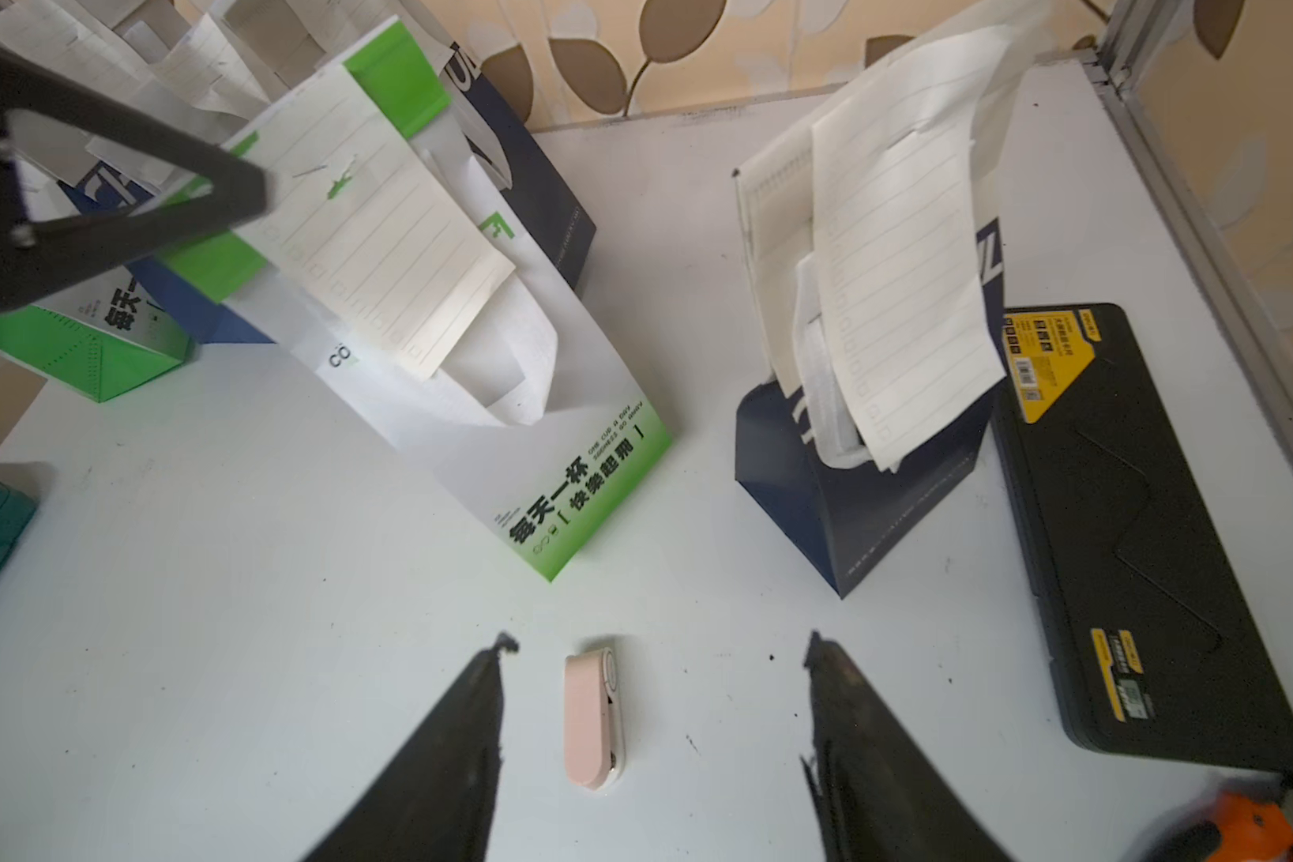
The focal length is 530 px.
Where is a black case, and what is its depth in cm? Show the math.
Pixel: (1126, 560)
Edge pixels: (1034, 590), (1208, 517)
Size in pixels = √((1208 - 1034)² + (590 - 517)²) = 189 px
True size ≈ 10.0 cm
Distance = focal length · true size / size in pixels = 530 · 10.0 / 189 = 28.0 cm
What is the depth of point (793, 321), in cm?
18.9
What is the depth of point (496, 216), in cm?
26.6
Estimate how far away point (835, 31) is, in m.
0.555
